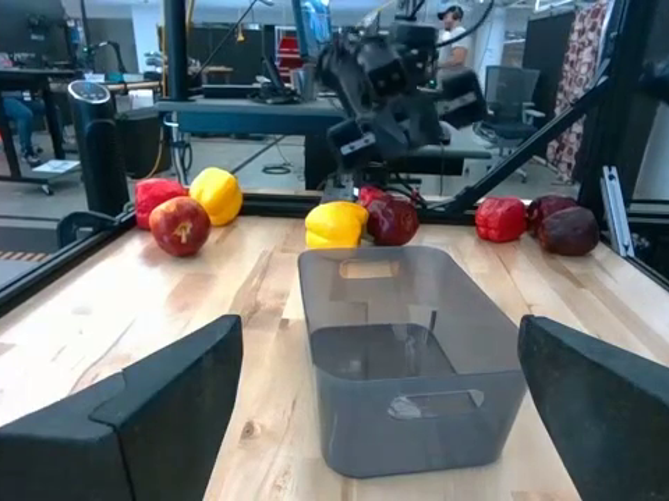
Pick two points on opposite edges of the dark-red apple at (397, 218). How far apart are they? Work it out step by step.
Physical size ≈ 6.8 cm
Edges: (368, 220), (416, 217)
Apparent size = √((416 - 368)² + (220 - 217)²) = 48 px
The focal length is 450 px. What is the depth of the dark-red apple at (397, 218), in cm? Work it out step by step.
Depth = focal length × physical size / apparent size = 450 × 6.8 / 48 = 63.8 cm
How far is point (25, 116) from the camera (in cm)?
426.0
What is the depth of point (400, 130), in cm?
51.5
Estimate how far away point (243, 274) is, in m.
0.550
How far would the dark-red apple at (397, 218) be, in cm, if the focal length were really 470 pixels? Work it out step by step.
Depth = focal length × physical size / apparent size = 470 × 6.8 / 48 = 66.6 cm
